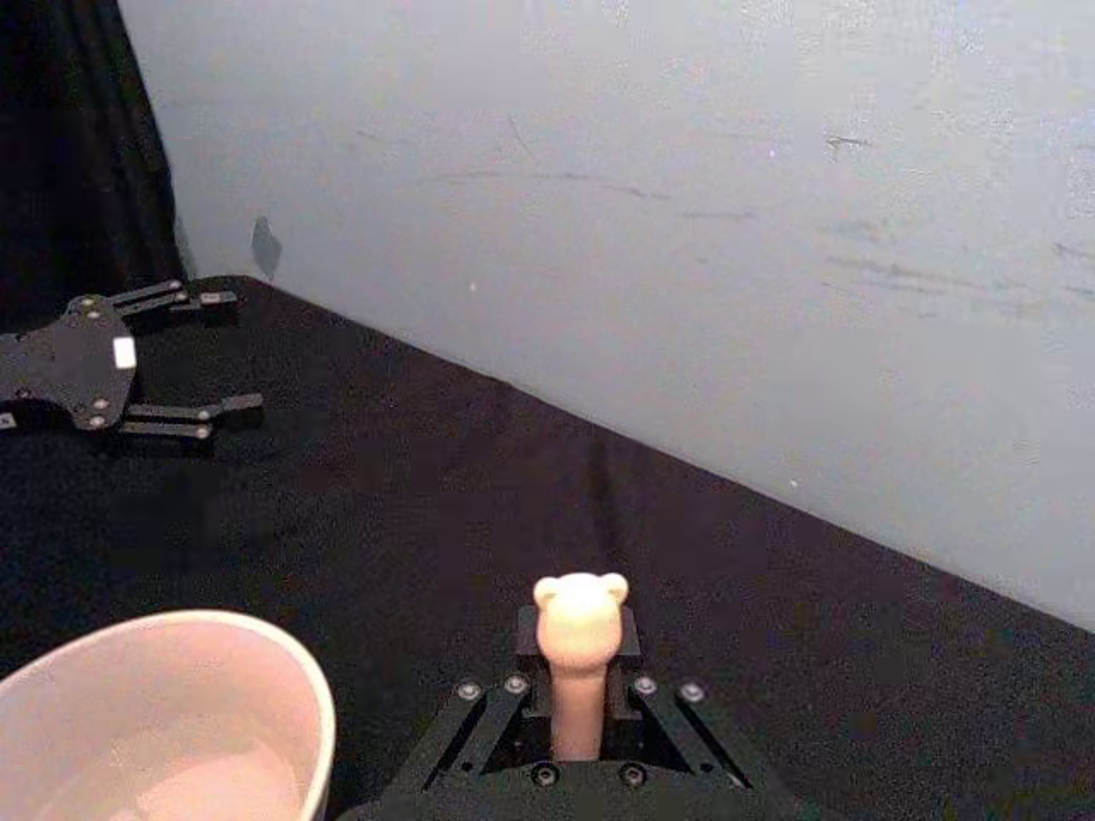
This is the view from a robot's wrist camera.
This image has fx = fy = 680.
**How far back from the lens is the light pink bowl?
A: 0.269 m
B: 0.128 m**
A

